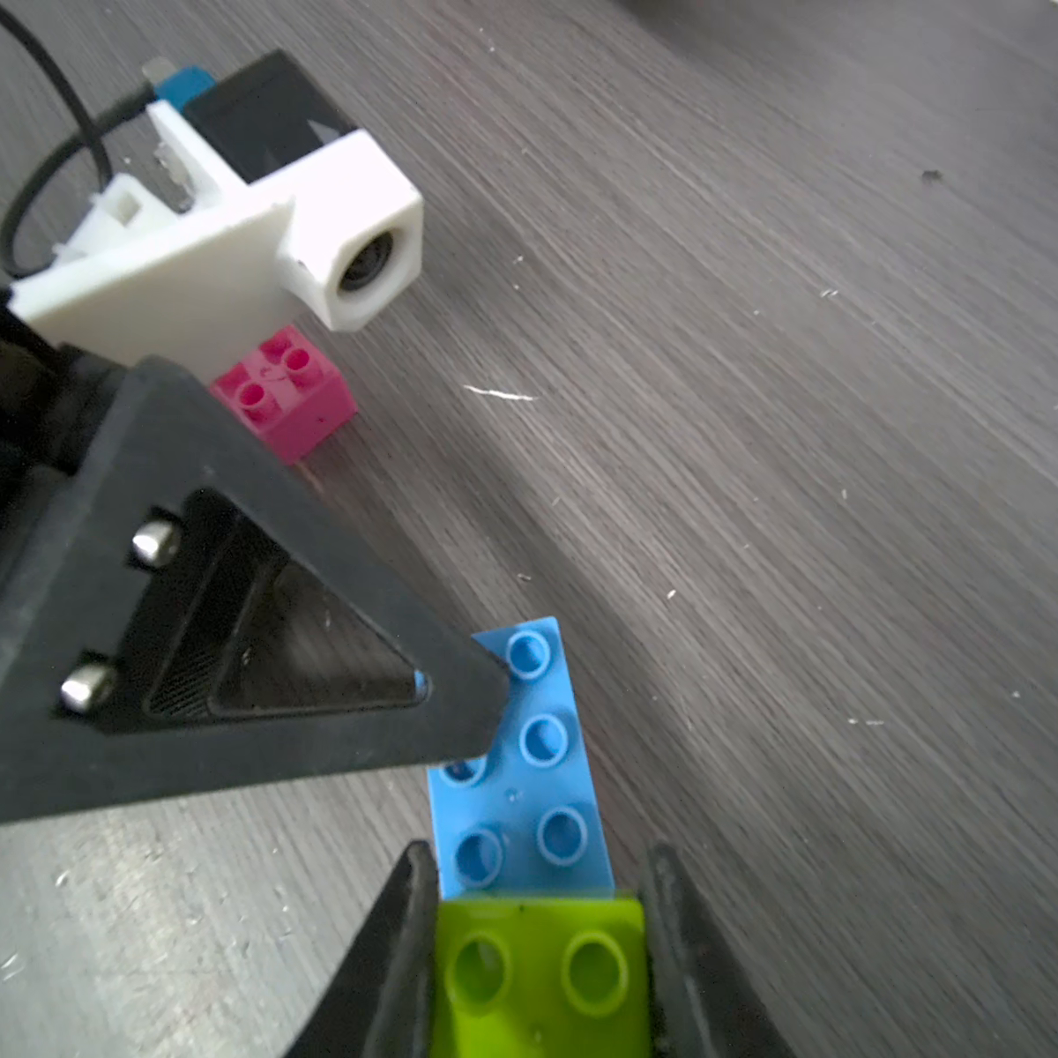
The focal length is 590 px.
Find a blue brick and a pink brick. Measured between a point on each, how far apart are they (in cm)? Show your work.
Blue brick: pixel (516, 821), depth ≈ 11.0 cm
Pink brick: pixel (286, 391), depth ≈ 17.3 cm
Gap in the image plane ≈ 11.4 cm
Depth gap = 17.3 − 11.0 = 6.3 cm
Total distance = √(gap in the image plane² + depth gap²) = √(11.4² + 6.3²) = 13.0 cm
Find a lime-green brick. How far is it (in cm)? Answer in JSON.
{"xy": [540, 964], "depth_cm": 8.2}
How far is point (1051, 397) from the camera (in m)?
0.193
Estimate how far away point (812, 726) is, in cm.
15.3
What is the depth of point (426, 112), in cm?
24.9
